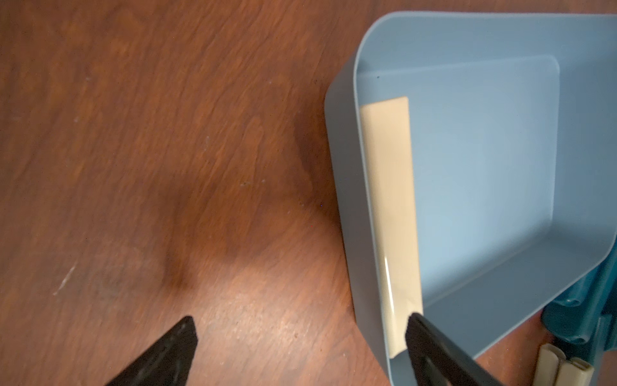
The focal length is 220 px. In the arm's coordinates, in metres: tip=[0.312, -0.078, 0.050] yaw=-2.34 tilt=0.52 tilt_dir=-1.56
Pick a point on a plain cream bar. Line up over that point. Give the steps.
Plain cream bar: pixel (384, 117)
Going straight down, the gripper lands at: (281, 278)
Offset right in the picture ≈ 0.036 m
Offset up in the picture ≈ 0.082 m
Picture right, in the arm's axes = (cos(yaw), sin(yaw)) = (cos(-2.34), sin(-2.34)) = (-0.696, -0.718)
Picture up, in the arm's axes = (-sin(yaw), cos(yaw)) = (0.718, -0.696)
Move = offset right × picture right + offset up × picture up = 0.036 × (-0.696, -0.718) + 0.082 × (0.718, -0.696) = (0.034, -0.083) m
Goal = tip + move = (0.312, -0.078) + (0.034, -0.083) = (0.346, -0.161) m
Distance to move = √(0.034² + (-0.083)²) = 0.090 m
Lined up to begin with (within 0.02 m)? 0.090 ≥ 0.02, so no
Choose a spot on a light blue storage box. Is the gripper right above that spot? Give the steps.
Light blue storage box: pixel (506, 82)
Going straight down, the gripper lands at: (281, 278)
Offset right in the picture ≈ 0.192 m
Offset up in the picture ≈ 0.127 m
Picture right, in the arm's axes = (cos(yaw), sin(yaw)) = (cos(-2.34), sin(-2.34)) = (-0.696, -0.718)
Picture up, in the arm's axes = (-sin(yaw), cos(yaw)) = (0.718, -0.696)
Move = offset right × picture right + offset up × picture up = 0.192 × (-0.696, -0.718) + 0.127 × (0.718, -0.696) = (-0.042, -0.226) m
Goal = tip + move = (0.312, -0.078) + (-0.042, -0.226) = (0.270, -0.304) m
Distance to move = √((-0.042)² + (-0.226)²) = 0.230 m
Lined up (within 0.02 m)? 0.230 ≥ 0.02, so no
